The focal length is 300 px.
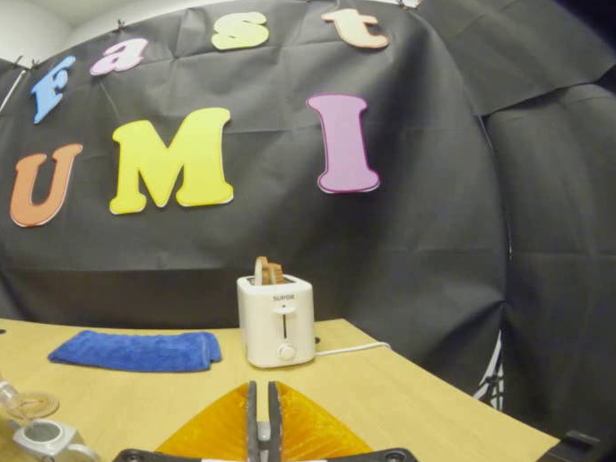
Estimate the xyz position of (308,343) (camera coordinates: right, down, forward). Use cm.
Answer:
(0.7, 22.4, 49.4)

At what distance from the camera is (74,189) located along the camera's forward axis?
26.81 inches

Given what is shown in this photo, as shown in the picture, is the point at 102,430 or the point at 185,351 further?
the point at 185,351

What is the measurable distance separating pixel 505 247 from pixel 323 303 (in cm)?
56.9

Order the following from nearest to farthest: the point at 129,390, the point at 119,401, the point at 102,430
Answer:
1. the point at 102,430
2. the point at 119,401
3. the point at 129,390

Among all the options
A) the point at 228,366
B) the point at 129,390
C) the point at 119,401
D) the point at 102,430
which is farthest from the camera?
the point at 228,366

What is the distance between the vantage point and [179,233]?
2.347ft

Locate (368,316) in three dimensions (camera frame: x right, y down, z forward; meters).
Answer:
(0.167, 0.249, 0.752)

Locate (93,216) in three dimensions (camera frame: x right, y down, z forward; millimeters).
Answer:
(-599, -73, 685)

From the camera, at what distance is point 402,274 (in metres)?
0.744

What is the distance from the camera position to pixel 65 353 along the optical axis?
406mm

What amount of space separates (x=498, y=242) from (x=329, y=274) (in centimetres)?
51.0

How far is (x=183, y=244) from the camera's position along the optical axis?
0.712 m

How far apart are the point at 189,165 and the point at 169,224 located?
0.188 metres

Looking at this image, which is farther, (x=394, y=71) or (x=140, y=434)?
(x=394, y=71)

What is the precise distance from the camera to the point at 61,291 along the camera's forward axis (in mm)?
637

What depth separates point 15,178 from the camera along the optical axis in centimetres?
62.9

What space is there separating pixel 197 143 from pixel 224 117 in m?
0.115

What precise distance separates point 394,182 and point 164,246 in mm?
627

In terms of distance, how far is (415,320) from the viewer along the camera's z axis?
28.85 inches

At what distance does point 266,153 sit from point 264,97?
0.208 meters

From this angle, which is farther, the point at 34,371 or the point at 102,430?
the point at 34,371

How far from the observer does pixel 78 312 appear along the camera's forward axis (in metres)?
0.650
